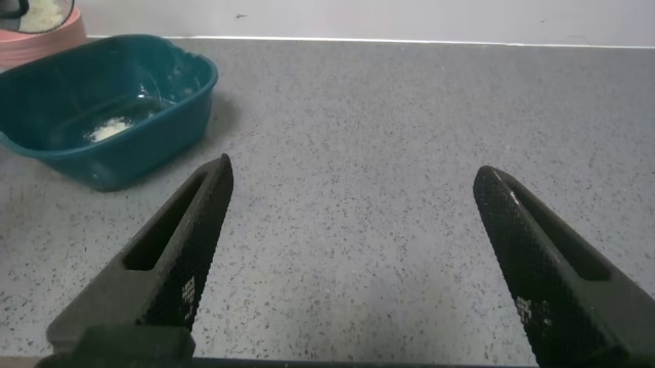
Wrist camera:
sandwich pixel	not in the image
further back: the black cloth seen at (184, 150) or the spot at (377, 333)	black cloth not found
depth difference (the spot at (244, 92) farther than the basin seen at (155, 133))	16.1 centimeters
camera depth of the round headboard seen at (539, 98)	not in this picture
